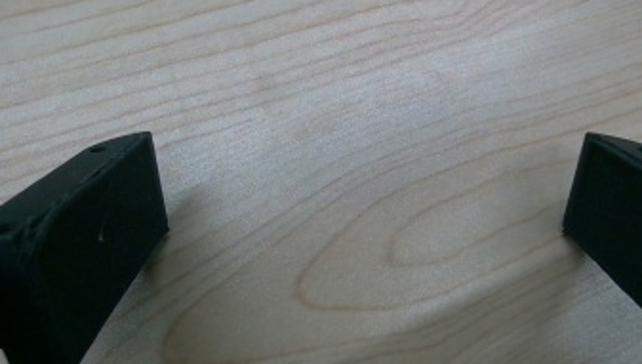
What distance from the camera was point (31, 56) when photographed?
0.397ft

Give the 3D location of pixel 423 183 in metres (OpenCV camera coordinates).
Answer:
(0.029, 0.000, 0.115)

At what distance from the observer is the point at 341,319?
0.106 metres

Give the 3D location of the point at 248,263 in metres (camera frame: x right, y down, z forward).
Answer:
(-0.019, 0.021, 0.110)

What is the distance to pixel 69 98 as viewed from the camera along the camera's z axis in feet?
0.391

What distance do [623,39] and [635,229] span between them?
0.288 feet

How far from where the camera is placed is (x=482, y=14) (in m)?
0.128

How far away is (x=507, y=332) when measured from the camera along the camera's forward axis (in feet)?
0.346

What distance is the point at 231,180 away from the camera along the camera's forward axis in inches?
4.54

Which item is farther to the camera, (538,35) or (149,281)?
(538,35)

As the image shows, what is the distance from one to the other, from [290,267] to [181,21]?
0.081 m

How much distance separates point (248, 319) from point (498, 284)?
0.215 ft

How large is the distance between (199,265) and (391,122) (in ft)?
0.216

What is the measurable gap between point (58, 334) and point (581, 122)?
136 mm

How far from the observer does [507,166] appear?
11.6 centimetres

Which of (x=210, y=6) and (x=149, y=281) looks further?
(x=210, y=6)

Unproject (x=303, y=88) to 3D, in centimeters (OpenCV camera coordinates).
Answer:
(-0.5, -2.8, 12.2)

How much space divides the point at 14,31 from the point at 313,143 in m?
0.093

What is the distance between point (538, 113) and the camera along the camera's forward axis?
0.120 metres

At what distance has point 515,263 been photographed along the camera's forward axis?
4.31 inches
